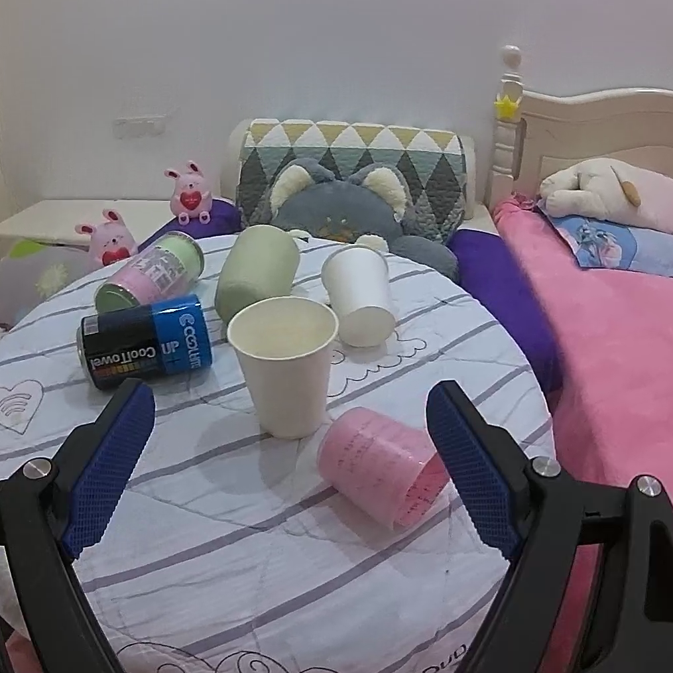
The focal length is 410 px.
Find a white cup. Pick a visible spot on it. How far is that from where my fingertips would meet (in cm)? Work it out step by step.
Where the fingertips would meet: pixel (292, 390), depth ≈ 12.9 cm
White cup: pixel (286, 365), depth ≈ 24.0 cm
Ahead = object depth − fingertip depth = 24.0 − 12.9 = 11.1 cm
Right of the fingertips ≈ -0.2 cm
Down from the fingertips ≈ 1.5 cm
Straight-line distance = √(ahead² + right² + down²) = √(11.1² + (-0.2)² + 1.5²) = 11.2 cm
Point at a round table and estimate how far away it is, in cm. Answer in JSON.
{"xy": [296, 553], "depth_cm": 20.1}
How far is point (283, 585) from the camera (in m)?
0.18
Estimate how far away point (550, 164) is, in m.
1.07
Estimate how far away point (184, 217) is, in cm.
104.6
